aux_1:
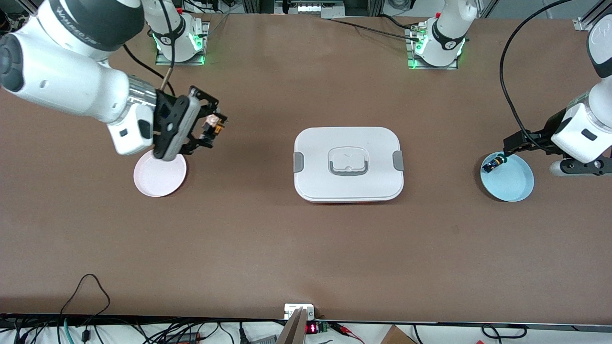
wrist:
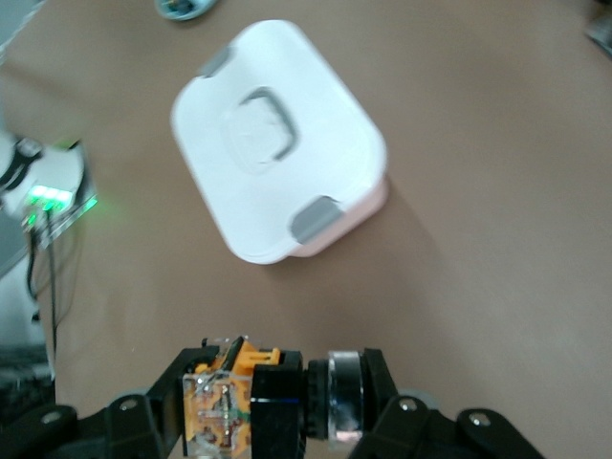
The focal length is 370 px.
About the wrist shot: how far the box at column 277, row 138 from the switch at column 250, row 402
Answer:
From the box at column 277, row 138 to the switch at column 250, row 402 it is 41.0 cm.
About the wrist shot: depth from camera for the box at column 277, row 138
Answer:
From the lens, the box at column 277, row 138 is about 49.2 cm away.
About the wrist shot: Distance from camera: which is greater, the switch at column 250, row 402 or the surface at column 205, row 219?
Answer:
Measured from the camera, the farther of the switch at column 250, row 402 and the surface at column 205, row 219 is the surface at column 205, row 219.
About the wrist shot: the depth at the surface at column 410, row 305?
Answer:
Looking through the camera, the surface at column 410, row 305 is about 52.8 cm away.
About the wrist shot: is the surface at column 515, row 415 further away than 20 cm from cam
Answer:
Yes.
